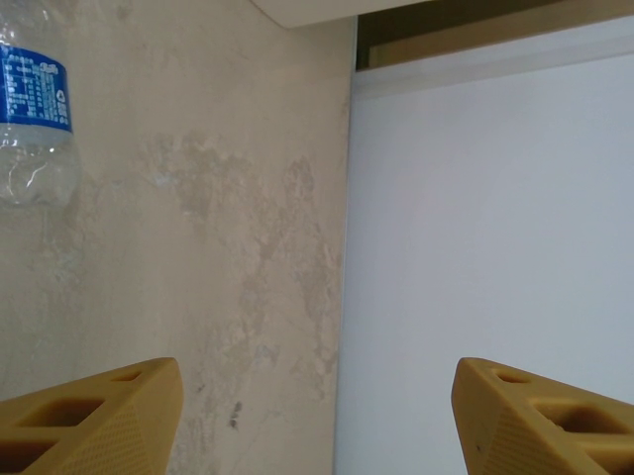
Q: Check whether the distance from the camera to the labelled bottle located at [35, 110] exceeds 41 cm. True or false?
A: false
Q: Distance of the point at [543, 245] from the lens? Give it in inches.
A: 25.1 in
